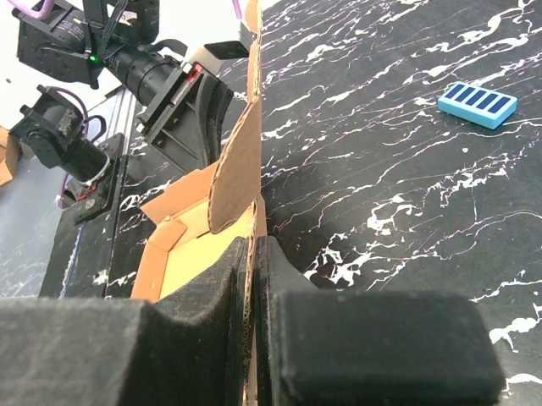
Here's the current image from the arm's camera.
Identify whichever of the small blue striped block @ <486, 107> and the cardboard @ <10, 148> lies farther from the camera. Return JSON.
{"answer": "cardboard"}
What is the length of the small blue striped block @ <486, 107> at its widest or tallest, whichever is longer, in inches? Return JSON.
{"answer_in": 2.4}
